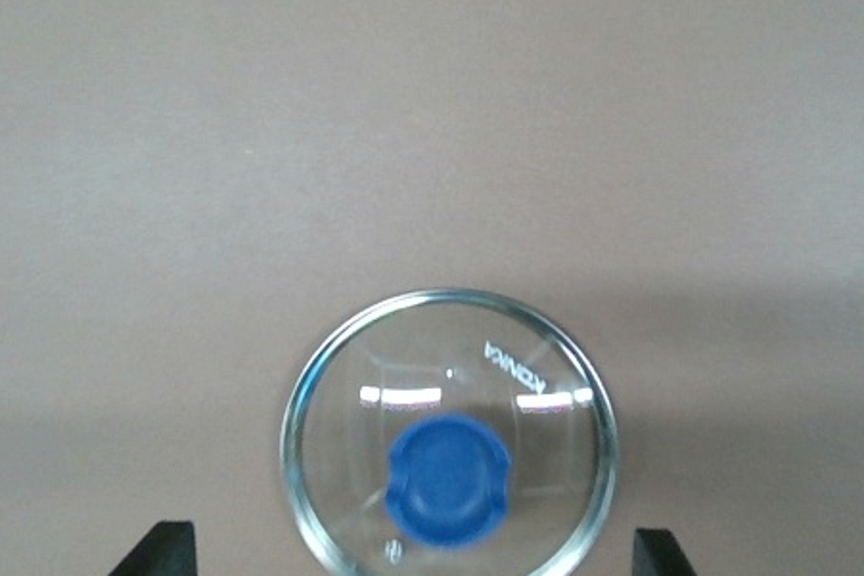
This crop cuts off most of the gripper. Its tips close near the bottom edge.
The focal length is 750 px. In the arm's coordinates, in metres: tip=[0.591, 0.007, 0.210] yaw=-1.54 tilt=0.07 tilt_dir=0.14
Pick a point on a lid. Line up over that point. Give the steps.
Lid: pixel (449, 435)
Going straight down, the gripper lands at: (443, 423)
Error right in the picture ≈ 0.003 m
Error up in the picture ≈ -0.005 m
Picture right, in the arm's axes = (cos(yaw), sin(yaw)) = (cos(-1.54), sin(-1.54)) = (0.031, -1.000)
Picture up, in the arm's axes = (-sin(yaw), cos(yaw)) = (1.000, 0.031)
Move = error right · picture right + error up · picture up = 0.003 · (0.031, -1.000) + (-0.005) · (1.000, 0.031) = (-0.005, -0.003) m
Goal = tip + move = (0.591, 0.007) + (-0.005, -0.003) = (0.586, 0.004) m
Length of the move = √((-0.005)² + (-0.003)²) = 0.006 m
Lined up before moving (within 0.02 m)? 0.006 < 0.02, so yes
